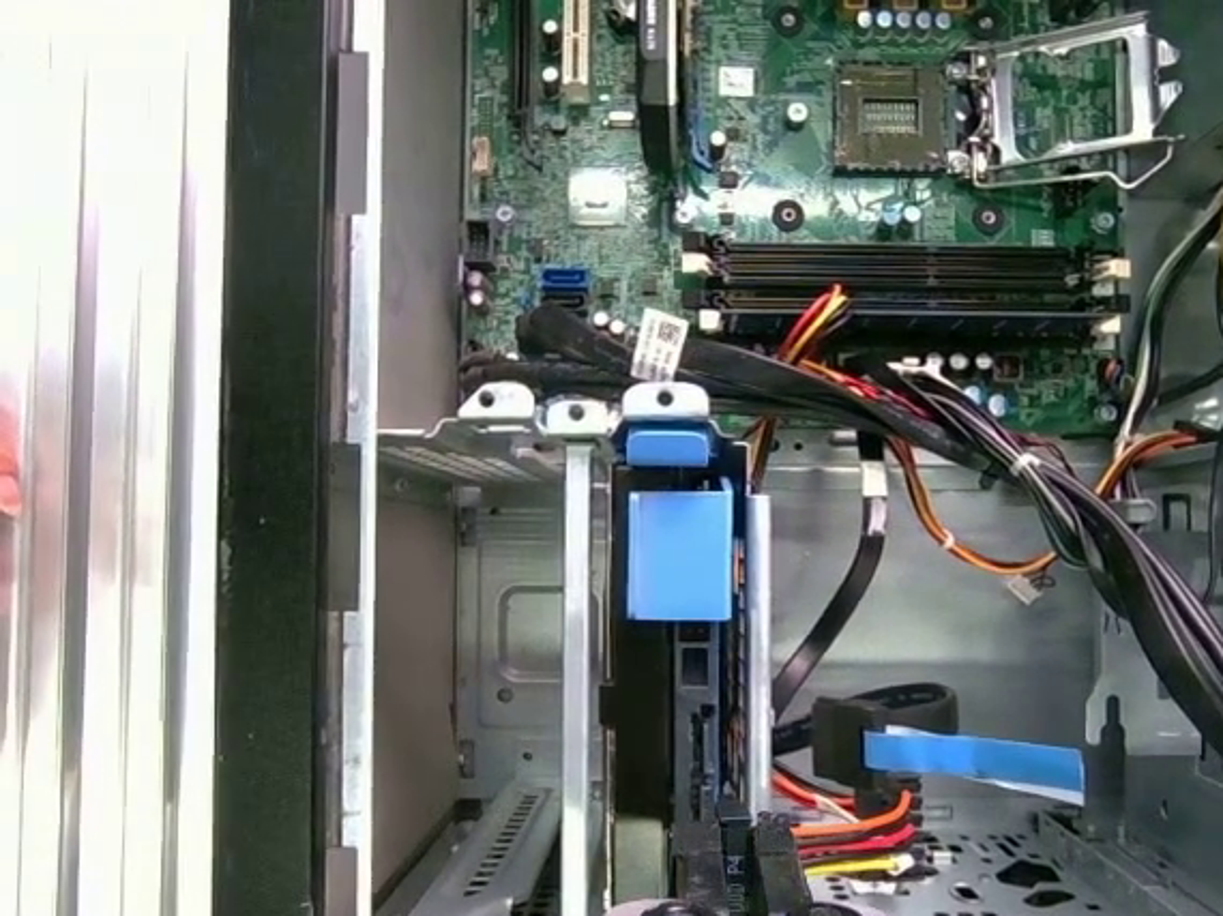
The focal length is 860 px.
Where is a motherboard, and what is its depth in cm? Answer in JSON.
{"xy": [709, 161], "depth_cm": 31.5}
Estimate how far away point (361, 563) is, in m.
0.162
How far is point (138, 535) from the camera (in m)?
0.327
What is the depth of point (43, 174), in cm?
33.1
